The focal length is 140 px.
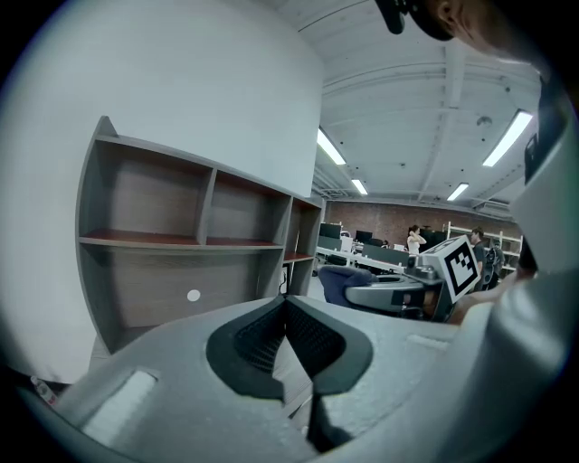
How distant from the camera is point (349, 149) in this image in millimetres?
2603

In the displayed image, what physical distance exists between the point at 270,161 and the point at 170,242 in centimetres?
53.8

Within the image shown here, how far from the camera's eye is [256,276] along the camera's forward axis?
641 mm

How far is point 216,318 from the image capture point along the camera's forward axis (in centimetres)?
7.0

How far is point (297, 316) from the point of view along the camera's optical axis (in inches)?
3.46

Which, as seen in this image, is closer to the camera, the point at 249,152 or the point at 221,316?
the point at 221,316

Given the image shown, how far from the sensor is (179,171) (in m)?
0.34

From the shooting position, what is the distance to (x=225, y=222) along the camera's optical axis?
499 mm

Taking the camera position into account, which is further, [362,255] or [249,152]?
[362,255]

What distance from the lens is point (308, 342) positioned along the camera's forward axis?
74 millimetres

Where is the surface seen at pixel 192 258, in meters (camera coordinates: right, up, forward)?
(-0.335, -0.098, 0.415)

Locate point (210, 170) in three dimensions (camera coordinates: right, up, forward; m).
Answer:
(-0.214, 0.165, 0.328)

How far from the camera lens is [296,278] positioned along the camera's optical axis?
2.613ft

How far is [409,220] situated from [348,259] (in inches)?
148.14

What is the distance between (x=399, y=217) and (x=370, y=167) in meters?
2.58

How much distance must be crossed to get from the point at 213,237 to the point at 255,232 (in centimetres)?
18.8

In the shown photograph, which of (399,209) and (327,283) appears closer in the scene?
(327,283)

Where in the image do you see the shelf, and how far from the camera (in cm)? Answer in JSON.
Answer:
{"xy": [190, 240], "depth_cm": 34.7}
